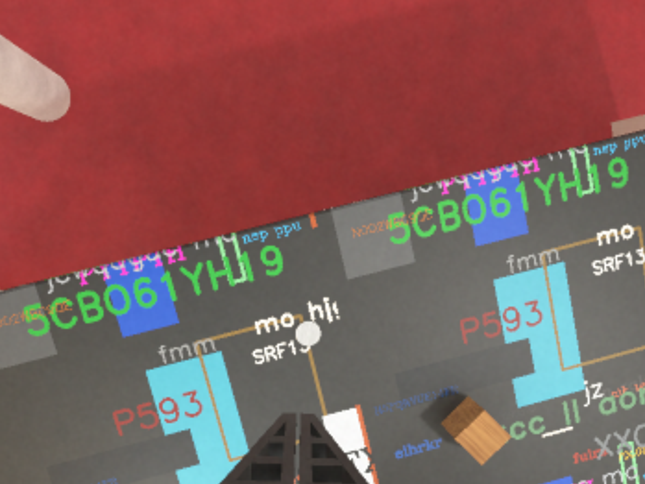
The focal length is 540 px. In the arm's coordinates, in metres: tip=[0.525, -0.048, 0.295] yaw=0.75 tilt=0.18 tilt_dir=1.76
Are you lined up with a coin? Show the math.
Coin: pixel (307, 333)
Where the gripper would land: (268, 289)
Gap right in the picture ≈ 0.030 m
Gap up in the picture ≈ -0.032 m
Picture right, in the arm's axes = (cos(yaw), sin(yaw)) = (cos(0.75), sin(0.75)) = (0.732, 0.682)
Picture up, in the arm's axes = (-sin(yaw), cos(yaw)) = (-0.682, 0.732)
Move = gap right × picture right + gap up × picture up = 0.030 × (0.732, 0.682) + (-0.032) × (-0.682, 0.732) = (0.044, -0.003) m
Goal = tip + move = (0.525, -0.048) + (0.044, -0.003) = (0.569, -0.051) m
Length of the move = √(0.044² + (-0.003)²) = 0.044 m
Lined up (within 0.02 m)? 0.044 ≥ 0.02, so no
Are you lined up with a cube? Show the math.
Cube: pixel (475, 429)
Where the gripper would land: (268, 289)
Gap right in the picture ≈ 0.153 m
Gap up in the picture ≈ -0.096 m
Picture right, in the arm's axes = (cos(yaw), sin(yaw)) = (cos(0.75), sin(0.75)) = (0.732, 0.682)
Picture up, in the arm's axes = (-sin(yaw), cos(yaw)) = (-0.682, 0.732)
Move = gap right × picture right + gap up × picture up = 0.153 × (0.732, 0.682) + (-0.096) × (-0.682, 0.732) = (0.177, 0.034) m
Goal = tip + move = (0.525, -0.048) + (0.177, 0.034) = (0.702, -0.014) m
Length of the move = √(0.177² + 0.034²) = 0.180 m
Lined up (within 0.02 m)? 0.180 ≥ 0.02, so no
